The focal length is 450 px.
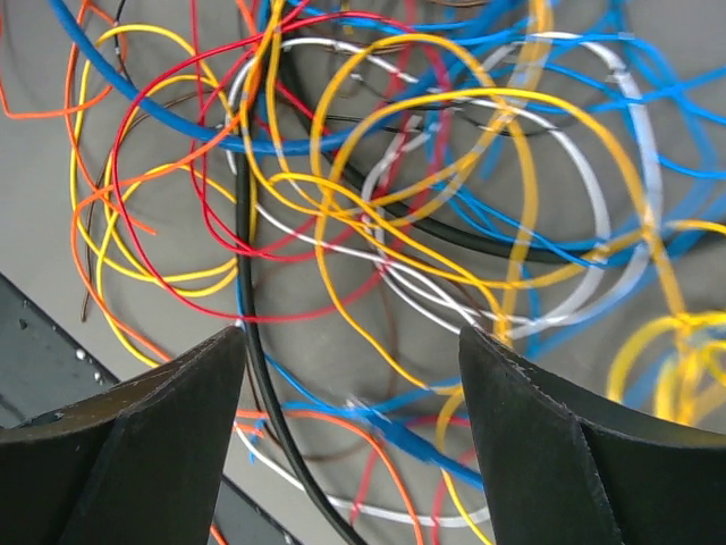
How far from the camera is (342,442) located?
21.1cm

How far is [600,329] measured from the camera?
17.4 cm

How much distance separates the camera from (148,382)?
3.72 inches

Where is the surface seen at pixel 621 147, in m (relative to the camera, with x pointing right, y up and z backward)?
(0.095, 0.047, -0.161)

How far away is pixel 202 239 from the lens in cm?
21.3

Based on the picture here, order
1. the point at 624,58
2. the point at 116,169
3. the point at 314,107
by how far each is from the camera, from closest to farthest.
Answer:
1. the point at 624,58
2. the point at 314,107
3. the point at 116,169

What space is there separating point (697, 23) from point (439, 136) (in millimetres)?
94

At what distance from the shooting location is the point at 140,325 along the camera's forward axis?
9.06 inches

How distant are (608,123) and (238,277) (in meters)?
0.16

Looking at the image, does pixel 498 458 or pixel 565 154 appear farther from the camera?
pixel 565 154

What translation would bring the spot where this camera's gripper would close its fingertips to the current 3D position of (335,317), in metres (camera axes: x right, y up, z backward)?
(-0.009, 0.002, -0.053)

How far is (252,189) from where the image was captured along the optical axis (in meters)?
0.20

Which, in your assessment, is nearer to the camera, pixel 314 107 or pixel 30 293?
pixel 314 107

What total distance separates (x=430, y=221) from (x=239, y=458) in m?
0.15

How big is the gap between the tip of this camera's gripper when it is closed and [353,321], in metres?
0.05

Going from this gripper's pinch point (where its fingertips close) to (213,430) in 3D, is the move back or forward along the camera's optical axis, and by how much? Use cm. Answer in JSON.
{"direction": "back", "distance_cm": 3.4}

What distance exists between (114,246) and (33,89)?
9.0 cm

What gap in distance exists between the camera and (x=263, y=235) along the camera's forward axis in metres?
0.20

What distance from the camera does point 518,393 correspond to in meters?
0.10

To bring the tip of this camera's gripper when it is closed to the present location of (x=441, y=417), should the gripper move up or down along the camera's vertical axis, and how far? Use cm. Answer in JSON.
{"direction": "down", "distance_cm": 4.2}

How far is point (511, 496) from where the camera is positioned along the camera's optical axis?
10.1 centimetres

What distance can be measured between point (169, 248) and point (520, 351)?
6.70 inches

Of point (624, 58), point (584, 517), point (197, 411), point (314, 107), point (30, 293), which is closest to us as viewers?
point (584, 517)

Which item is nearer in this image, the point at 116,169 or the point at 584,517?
the point at 584,517

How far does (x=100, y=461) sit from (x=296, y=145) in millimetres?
135

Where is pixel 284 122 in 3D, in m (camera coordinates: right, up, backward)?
(-0.034, 0.067, -0.192)

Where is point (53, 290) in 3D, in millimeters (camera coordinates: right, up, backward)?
(-170, -8, -241)
